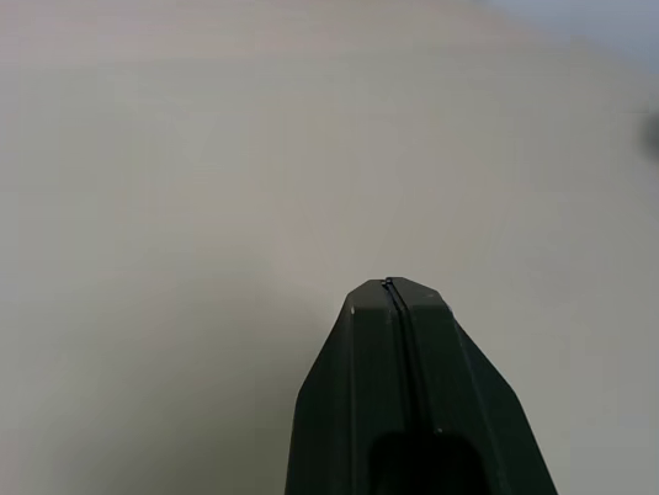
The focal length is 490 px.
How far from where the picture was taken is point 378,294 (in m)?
0.080

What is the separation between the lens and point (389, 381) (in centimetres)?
6.3

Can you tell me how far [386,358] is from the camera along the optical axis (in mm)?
65

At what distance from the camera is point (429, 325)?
0.070 meters

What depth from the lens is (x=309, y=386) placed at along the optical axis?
0.068m

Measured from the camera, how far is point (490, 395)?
0.063 meters

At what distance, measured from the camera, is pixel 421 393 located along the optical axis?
0.200 ft
